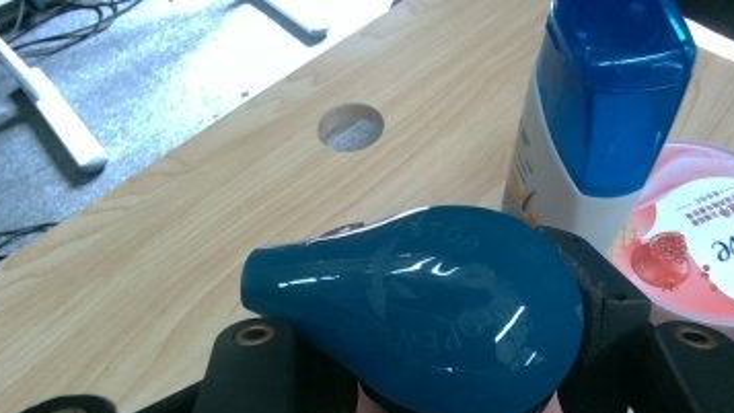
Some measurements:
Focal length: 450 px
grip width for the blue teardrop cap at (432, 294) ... 4.5 centimetres
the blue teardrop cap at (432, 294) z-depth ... 7.3 centimetres
